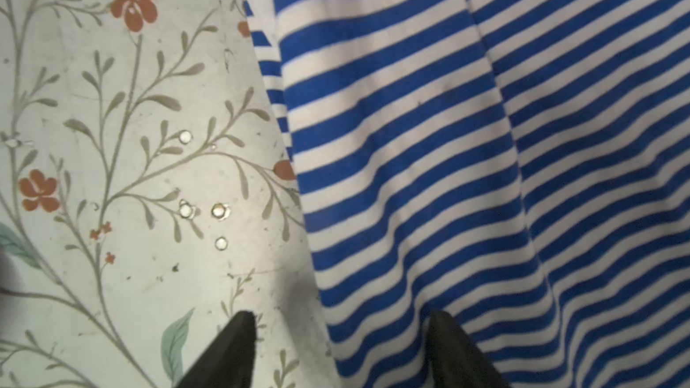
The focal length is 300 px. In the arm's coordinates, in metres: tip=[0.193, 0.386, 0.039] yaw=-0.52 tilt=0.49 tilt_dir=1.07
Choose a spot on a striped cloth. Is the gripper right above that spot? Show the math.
Striped cloth: at (515, 69)
Going straight down, the gripper lands at: (344, 330)
Offset right in the image ~ 0.061 m
Offset up in the image ~ 0.082 m
Image right, in the arm's axes = (cos(yaw), sin(yaw)) = (cos(-0.52), sin(-0.52)) = (0.868, -0.497)
Image up, in the arm's axes = (-sin(yaw), cos(yaw)) = (0.497, 0.868)
Move = offset right * image right + offset up * image up = 0.061 * (0.868, -0.497) + 0.082 * (0.497, 0.868) = (0.094, 0.041) m
Goal = tip + move = (0.193, 0.386) + (0.094, 0.041) = (0.287, 0.427) m
Length of the move = sqrt(0.094**2 + 0.041**2) = 0.103 m
Lined up (within 0.02 m)? 0.103 >= 0.02, so no
